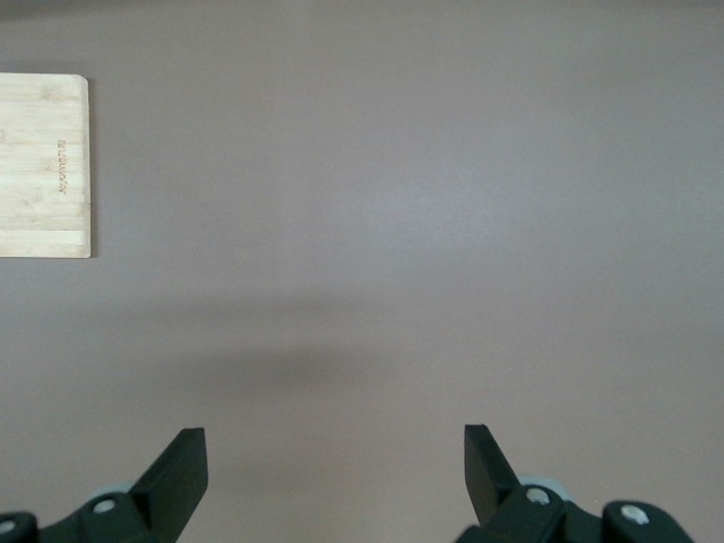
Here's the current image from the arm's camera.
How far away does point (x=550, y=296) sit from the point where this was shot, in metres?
~0.595 metres
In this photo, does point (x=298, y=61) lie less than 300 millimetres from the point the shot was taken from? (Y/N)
N
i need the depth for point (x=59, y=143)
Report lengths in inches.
~22.3 inches
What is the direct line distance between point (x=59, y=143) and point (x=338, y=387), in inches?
~19.3 inches
